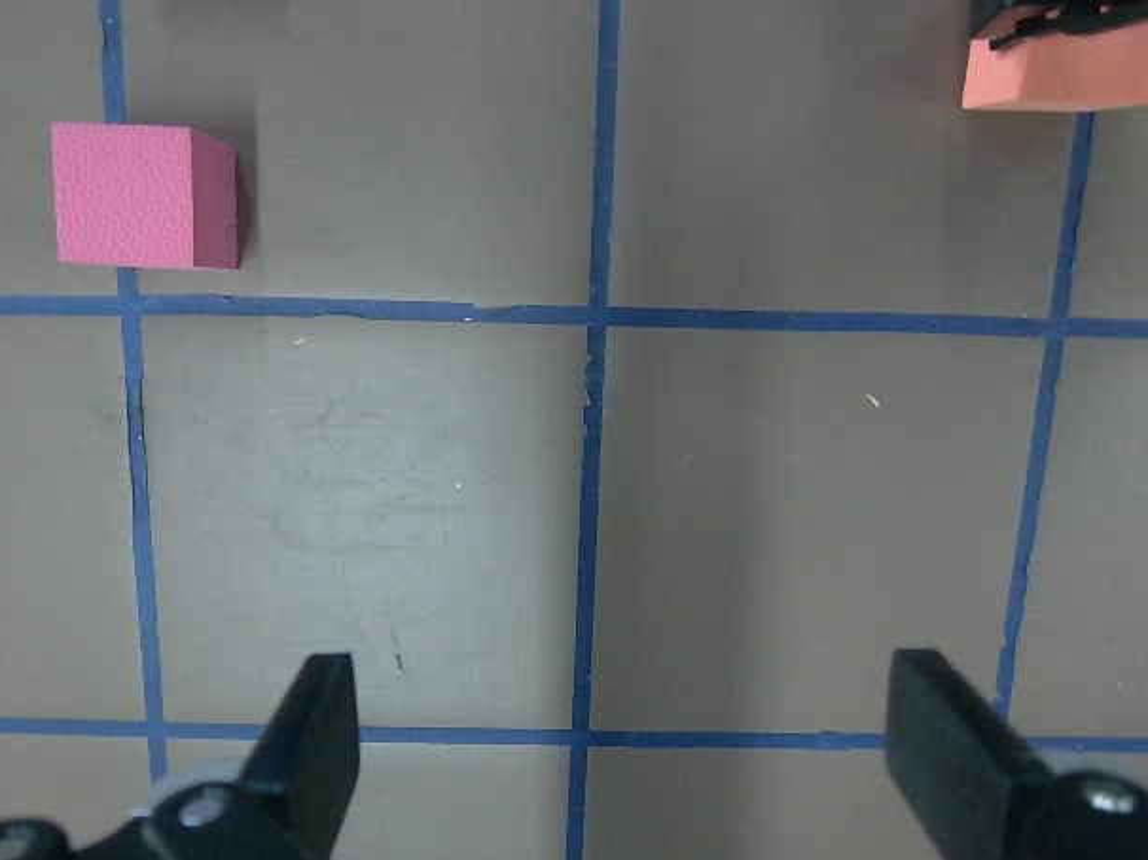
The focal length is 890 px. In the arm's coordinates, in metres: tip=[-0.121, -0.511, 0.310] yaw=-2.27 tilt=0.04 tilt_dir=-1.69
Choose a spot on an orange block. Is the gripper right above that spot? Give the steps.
Orange block: pixel (1054, 71)
Where the gripper would land: (572, 416)
Offset right in the picture ~ 0.206 m
Offset up in the picture ~ 0.155 m
Picture right, in the arm's axes = (cos(yaw), sin(yaw)) = (cos(-2.27), sin(-2.27)) = (-0.644, -0.765)
Picture up, in the arm's axes = (-sin(yaw), cos(yaw)) = (0.765, -0.644)
Move = offset right * picture right + offset up * picture up = 0.206 * (-0.644, -0.765) + 0.155 * (0.765, -0.644) = (-0.014, -0.257) m
Target = tip + move = (-0.121, -0.511) + (-0.014, -0.257) = (-0.135, -0.768) m
Length of the move = sqrt((-0.014)**2 + (-0.257)**2) = 0.257 m
Lined up (within 0.02 m)? 0.257 >= 0.02, so no
